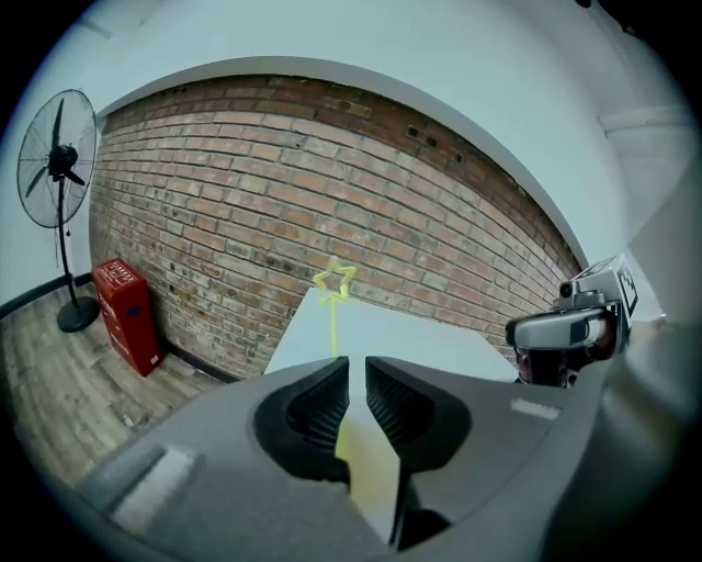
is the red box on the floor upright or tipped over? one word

Upright

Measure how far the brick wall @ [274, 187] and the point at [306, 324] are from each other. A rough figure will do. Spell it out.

Forty-four centimetres

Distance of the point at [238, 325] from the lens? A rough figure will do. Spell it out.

Sixty-one centimetres

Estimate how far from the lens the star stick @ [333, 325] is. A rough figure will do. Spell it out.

Forty centimetres

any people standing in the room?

No, nobody in view

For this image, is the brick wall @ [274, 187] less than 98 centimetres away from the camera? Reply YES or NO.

YES

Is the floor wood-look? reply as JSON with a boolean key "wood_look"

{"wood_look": true}

